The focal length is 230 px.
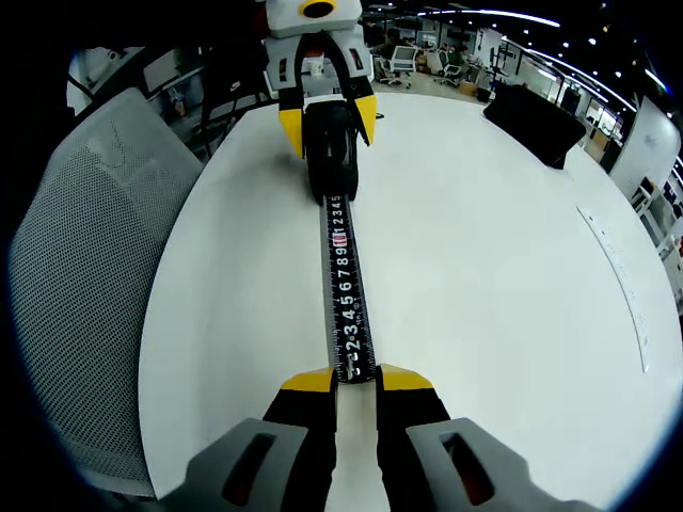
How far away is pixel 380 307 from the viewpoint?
0.151 meters

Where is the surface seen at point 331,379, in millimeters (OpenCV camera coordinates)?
(-8, 51, 89)

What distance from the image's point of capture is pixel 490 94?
275.5cm

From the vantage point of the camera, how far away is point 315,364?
13.0 centimetres

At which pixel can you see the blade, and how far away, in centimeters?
[346,287], 15.0 centimeters

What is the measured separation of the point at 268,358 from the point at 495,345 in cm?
15.7

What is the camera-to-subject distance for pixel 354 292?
0.148 meters

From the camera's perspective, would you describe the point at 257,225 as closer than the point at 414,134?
Yes

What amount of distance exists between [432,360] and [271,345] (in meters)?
0.105

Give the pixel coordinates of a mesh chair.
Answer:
(95, 256)

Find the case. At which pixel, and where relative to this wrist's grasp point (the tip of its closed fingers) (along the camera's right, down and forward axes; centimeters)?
(330, 147), offset (-2.0, -15.5, 4.3)

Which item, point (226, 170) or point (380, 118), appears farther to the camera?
point (380, 118)

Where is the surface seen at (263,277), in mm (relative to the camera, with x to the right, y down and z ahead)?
(-67, 12, 165)

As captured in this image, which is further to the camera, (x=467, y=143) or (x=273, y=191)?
(x=467, y=143)

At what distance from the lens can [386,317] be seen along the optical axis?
0.147m

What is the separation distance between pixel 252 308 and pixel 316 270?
2.20 inches

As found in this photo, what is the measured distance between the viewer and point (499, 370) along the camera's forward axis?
0.391 ft

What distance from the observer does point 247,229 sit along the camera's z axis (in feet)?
0.639

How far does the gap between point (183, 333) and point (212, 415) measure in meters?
0.070

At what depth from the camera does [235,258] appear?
176 mm
